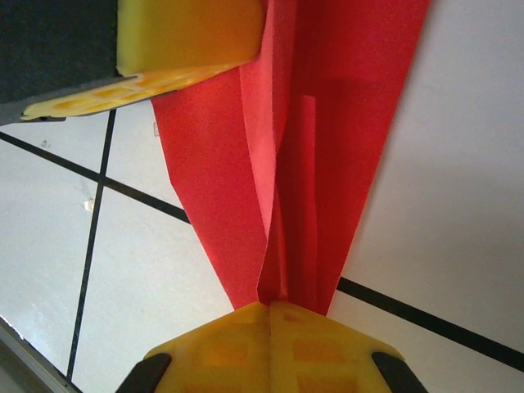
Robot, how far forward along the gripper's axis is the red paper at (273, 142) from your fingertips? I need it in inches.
0.8 inches
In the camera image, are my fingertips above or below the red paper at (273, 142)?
below
